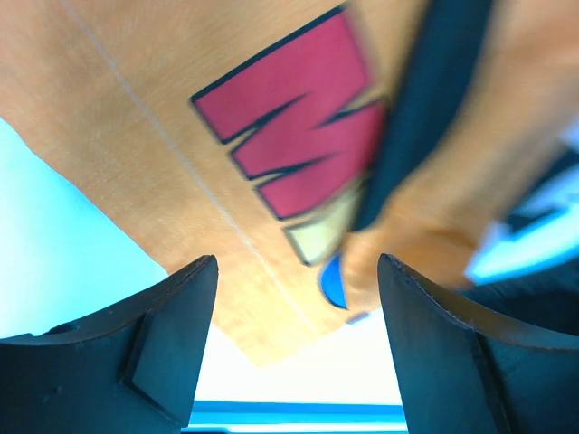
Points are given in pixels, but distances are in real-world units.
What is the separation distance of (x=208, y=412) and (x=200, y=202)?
0.184 meters

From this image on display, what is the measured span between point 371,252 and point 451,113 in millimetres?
91

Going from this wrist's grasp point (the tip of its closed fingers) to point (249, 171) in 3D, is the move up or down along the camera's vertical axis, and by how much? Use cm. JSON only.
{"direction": "up", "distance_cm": 4.2}

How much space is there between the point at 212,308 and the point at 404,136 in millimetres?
123

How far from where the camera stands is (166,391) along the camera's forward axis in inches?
3.67

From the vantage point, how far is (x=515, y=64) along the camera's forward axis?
17.6 centimetres

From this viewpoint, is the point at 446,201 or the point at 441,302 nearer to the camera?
the point at 441,302

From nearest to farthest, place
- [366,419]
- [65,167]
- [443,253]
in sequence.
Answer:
[65,167] → [443,253] → [366,419]

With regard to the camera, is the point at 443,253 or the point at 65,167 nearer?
the point at 65,167

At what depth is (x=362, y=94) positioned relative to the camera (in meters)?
0.167

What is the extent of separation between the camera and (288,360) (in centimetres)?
25.6

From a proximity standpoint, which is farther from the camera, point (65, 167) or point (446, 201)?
point (446, 201)

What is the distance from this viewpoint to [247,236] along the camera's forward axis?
0.637 ft

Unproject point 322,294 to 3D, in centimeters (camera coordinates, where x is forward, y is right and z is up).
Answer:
(22.9, 1.8, -5.0)

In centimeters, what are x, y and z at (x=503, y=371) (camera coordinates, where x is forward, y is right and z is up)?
(5.8, 3.5, -2.5)

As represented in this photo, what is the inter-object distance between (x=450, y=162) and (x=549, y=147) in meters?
0.065

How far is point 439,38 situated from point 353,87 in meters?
0.044

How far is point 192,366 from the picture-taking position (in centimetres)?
11.5

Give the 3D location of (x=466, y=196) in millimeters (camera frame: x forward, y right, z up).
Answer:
(213, 104, 13)

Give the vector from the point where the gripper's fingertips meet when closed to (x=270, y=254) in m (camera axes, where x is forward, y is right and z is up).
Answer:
(0.054, -0.015, -0.002)

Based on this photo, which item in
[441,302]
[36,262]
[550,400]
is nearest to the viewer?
[550,400]

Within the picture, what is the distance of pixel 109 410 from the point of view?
0.069m

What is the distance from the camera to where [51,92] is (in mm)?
141

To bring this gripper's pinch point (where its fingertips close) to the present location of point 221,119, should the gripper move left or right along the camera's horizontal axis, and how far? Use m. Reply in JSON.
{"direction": "left", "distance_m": 0.034}

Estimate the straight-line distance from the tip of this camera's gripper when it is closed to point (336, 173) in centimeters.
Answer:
6.0

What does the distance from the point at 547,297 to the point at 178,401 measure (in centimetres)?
15.3

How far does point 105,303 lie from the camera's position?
0.651 feet
